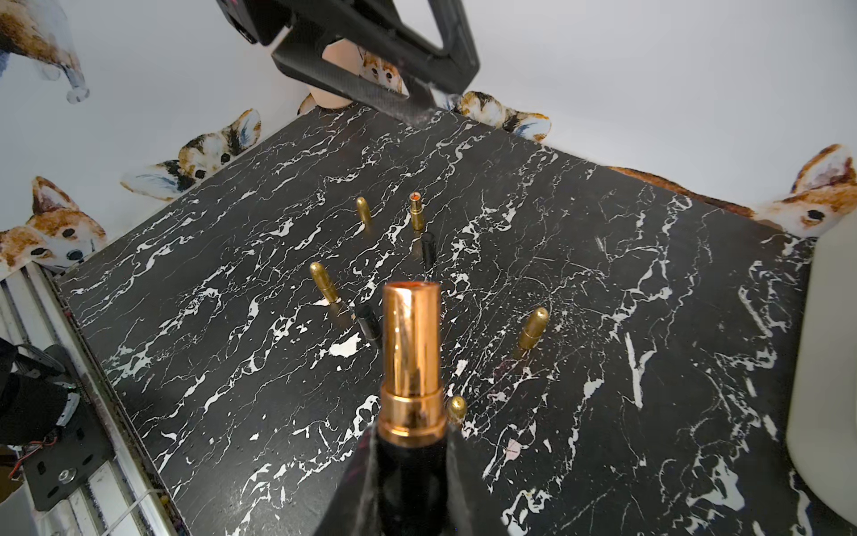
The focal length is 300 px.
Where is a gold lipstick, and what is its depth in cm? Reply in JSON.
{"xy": [412, 419], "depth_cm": 7.2}
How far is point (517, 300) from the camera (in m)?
0.395
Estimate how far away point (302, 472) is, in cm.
31.0
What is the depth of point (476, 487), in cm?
6.4
